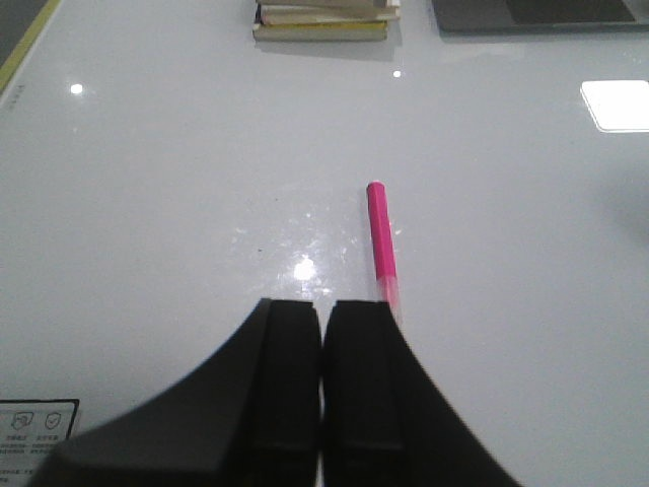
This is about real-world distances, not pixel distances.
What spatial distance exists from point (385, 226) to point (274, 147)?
5.62 inches

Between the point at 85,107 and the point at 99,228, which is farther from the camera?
the point at 85,107

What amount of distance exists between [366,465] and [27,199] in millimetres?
460

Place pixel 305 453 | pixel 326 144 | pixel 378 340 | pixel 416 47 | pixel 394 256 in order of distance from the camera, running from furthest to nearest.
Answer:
pixel 416 47
pixel 326 144
pixel 394 256
pixel 378 340
pixel 305 453

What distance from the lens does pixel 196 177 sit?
452 millimetres

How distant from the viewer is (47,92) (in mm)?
532

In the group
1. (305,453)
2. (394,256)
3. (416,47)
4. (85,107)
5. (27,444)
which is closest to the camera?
(305,453)

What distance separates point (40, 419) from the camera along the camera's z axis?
0.323 metres

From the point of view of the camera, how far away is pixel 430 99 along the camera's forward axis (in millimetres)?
506

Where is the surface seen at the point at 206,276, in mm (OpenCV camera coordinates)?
(-92, 43, 387)

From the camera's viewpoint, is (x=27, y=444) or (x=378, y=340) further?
(x=27, y=444)

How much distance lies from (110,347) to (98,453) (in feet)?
1.061

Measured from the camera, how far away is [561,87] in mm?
510

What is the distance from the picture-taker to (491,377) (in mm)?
333

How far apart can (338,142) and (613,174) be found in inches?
9.61

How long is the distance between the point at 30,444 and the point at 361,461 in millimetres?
326

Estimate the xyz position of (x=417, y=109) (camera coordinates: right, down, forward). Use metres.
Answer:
(0.092, -0.112, 0.498)

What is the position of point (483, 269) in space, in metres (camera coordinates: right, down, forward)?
(0.121, 0.037, 0.384)

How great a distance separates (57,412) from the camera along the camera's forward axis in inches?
12.82

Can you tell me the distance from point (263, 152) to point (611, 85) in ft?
1.181

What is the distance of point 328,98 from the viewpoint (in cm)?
51.2

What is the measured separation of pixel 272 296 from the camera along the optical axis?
0.374 metres
